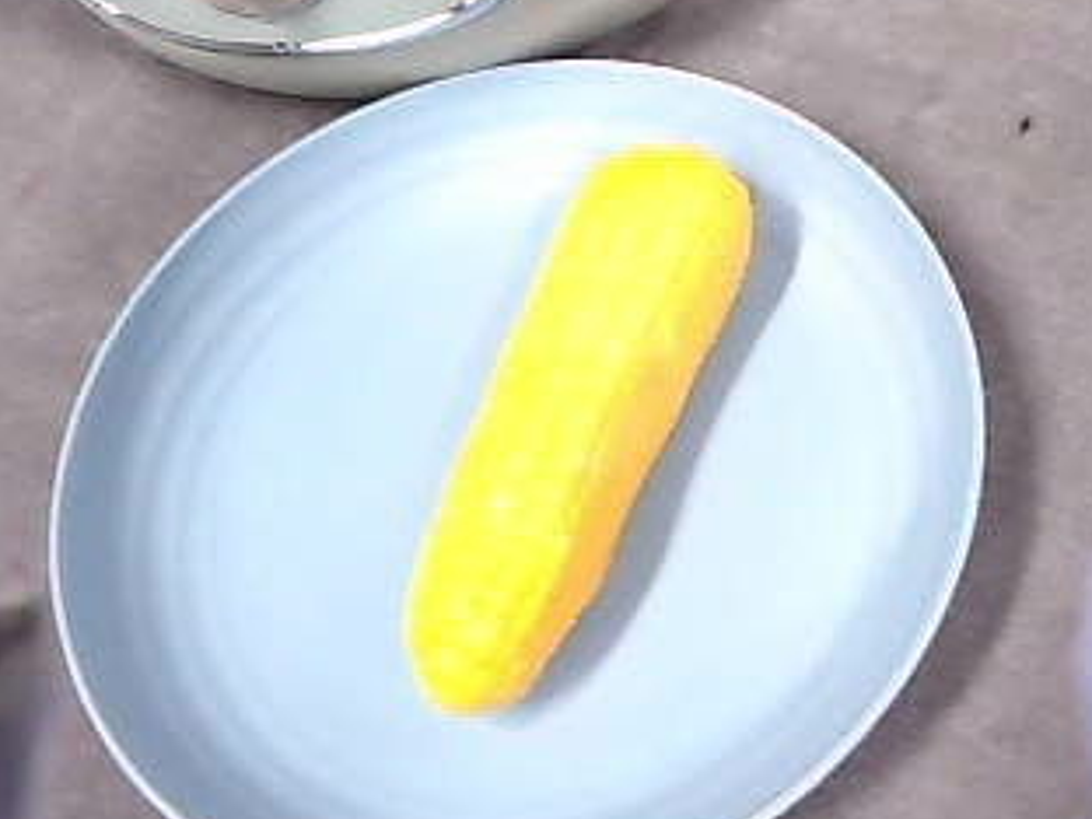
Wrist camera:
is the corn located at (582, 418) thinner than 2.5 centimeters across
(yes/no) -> no
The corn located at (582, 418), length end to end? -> 13.2 centimeters
